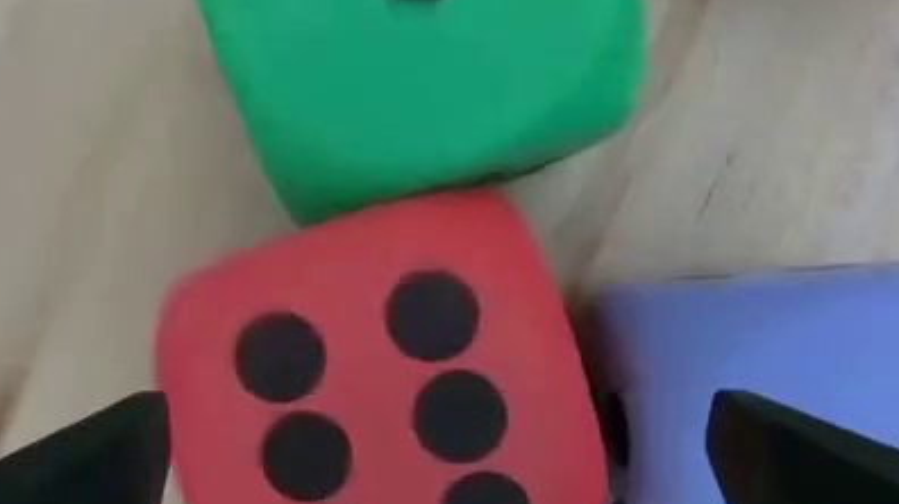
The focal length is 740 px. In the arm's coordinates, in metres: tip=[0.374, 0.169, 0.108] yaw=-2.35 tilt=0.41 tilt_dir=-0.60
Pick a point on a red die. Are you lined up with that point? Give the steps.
Red die: pixel (375, 418)
Spot straight below the gripper: (436, 407)
Offset right in the picture: about -0.011 m
Offset up in the picture: about -0.002 m
Picture right, in the arm's axes = (cos(yaw), sin(yaw)) = (cos(-2.35), sin(-2.35)) = (-0.703, -0.711)
Picture up, in the arm's axes = (-sin(yaw), cos(yaw)) = (0.711, -0.703)
Move = offset right * picture right + offset up * picture up = -0.011 * (-0.703, -0.711) + (-0.002) * (0.711, -0.703) = (0.006, 0.009) m
Target = tip + move = (0.374, 0.169) + (0.006, 0.009) = (0.380, 0.178) m
Length of the move = sqrt(0.006^2 + 0.009^2) = 0.011 m
Lined up (within 0.02 m)? 0.011 < 0.02, so yes
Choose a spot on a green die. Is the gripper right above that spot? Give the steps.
Green die: pixel (409, 30)
Spot straight below the gripper: (436, 407)
Offset right in the picture: about -0.005 m
Offset up in the picture: about 0.067 m
Picture right, in the arm's axes = (cos(yaw), sin(yaw)) = (cos(-2.35), sin(-2.35)) = (-0.703, -0.711)
Picture up, in the arm's axes = (-sin(yaw), cos(yaw)) = (0.711, -0.703)
Move = offset right * picture right + offset up * picture up = -0.005 * (-0.703, -0.711) + 0.067 * (0.711, -0.703) = (0.051, -0.044) m
Target = tip + move = (0.374, 0.169) + (0.051, -0.044) = (0.425, 0.125) m
Length of the move = sqrt(0.051^2 + (-0.044)^2) = 0.067 m
Lined up (within 0.02 m)? 0.067 >= 0.02, so no
